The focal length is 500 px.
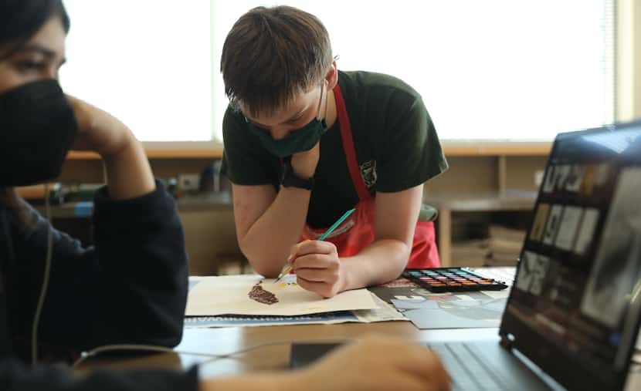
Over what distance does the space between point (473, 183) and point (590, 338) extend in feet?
9.30

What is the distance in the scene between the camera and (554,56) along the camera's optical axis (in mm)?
3164

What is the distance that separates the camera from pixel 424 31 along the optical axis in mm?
3055

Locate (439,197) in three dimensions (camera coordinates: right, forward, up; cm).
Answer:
(67, 282, -1)

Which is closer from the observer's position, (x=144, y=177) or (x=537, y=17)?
(x=144, y=177)

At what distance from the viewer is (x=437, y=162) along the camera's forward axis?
1.17 meters

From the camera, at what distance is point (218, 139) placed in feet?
9.80

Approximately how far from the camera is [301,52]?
929mm

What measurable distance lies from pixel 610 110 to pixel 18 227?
3.53 metres

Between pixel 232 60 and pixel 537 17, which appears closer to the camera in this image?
pixel 232 60

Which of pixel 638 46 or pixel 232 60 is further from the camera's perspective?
pixel 638 46

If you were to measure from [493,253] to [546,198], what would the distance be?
6.73 feet

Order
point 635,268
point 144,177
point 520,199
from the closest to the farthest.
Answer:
point 635,268
point 144,177
point 520,199

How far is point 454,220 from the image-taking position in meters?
2.88

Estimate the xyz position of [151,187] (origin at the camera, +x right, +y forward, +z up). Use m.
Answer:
(-0.23, 0.67, 0.01)

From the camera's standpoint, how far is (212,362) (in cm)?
59

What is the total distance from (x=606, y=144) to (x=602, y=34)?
332cm

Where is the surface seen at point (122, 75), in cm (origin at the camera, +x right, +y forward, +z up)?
(-113, 287, 69)

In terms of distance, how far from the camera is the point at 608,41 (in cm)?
324

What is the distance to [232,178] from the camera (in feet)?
4.08

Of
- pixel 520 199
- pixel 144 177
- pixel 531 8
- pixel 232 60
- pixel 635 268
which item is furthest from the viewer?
pixel 531 8

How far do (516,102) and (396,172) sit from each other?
7.72 ft

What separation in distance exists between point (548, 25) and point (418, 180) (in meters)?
2.58
